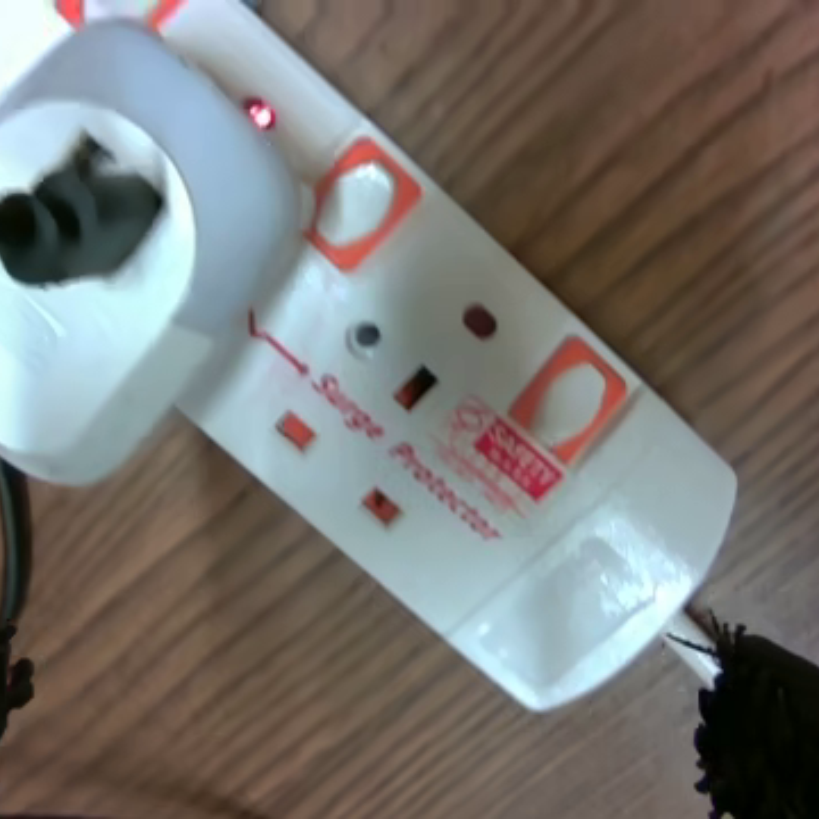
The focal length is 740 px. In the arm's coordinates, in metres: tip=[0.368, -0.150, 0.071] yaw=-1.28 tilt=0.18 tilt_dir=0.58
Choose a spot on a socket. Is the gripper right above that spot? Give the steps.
Socket: at (437, 433)
Going straight down, the gripper lands at: (379, 517)
Error right in the image: about 0.011 m
Error up in the image: about 0.017 m
Image right, in the arm's axes = (cos(yaw), sin(yaw)) = (cos(-1.28), sin(-1.28)) = (0.287, -0.958)
Image up, in the arm's axes = (-sin(yaw), cos(yaw)) = (0.958, 0.287)
Move = error right * image right + error up * image up = 0.011 * (0.287, -0.958) + 0.017 * (0.958, 0.287) = (0.019, -0.006) m
Goal = tip + move = (0.368, -0.150) + (0.019, -0.006) = (0.387, -0.156) m
Distance to move = sqrt(0.019^2 + (-0.006)^2) = 0.01992 m
Lined up (within 0.02 m)? 0.01992 < 0.02, so yes
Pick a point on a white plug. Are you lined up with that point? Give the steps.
White plug: at (48, 360)
Going straight down, the gripper lands at: (379, 517)
Error right in the image: about -0.048 m
Error up in the image: about 0.036 m
Image right, in the arm's axes = (cos(yaw), sin(yaw)) = (cos(-1.28), sin(-1.28)) = (0.287, -0.958)
Image up, in the arm's axes = (-sin(yaw), cos(yaw)) = (0.958, 0.287)
Move = error right * image right + error up * image up = -0.048 * (0.287, -0.958) + 0.036 * (0.958, 0.287) = (0.021, 0.056) m
Goal = tip + move = (0.368, -0.150) + (0.021, 0.056) = (0.389, -0.094) m
Distance to move = sqrt(0.021^2 + 0.056^2) = 0.060 m
Lined up (within 0.02 m)? 0.060 >= 0.02, so no
